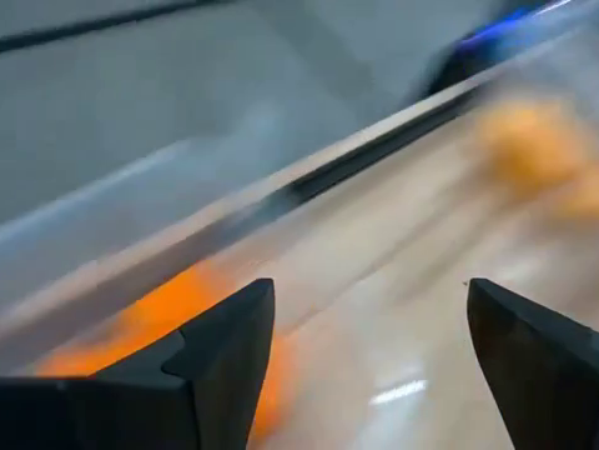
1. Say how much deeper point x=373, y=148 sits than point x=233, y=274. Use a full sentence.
From the camera, point x=373, y=148 is more distant than point x=233, y=274 by 8.0 centimeters.
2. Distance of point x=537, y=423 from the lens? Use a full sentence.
Point x=537, y=423 lies at roughly 7.3 centimeters from the camera.
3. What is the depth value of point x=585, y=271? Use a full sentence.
From the look of it, point x=585, y=271 is 41.7 centimeters from the camera.
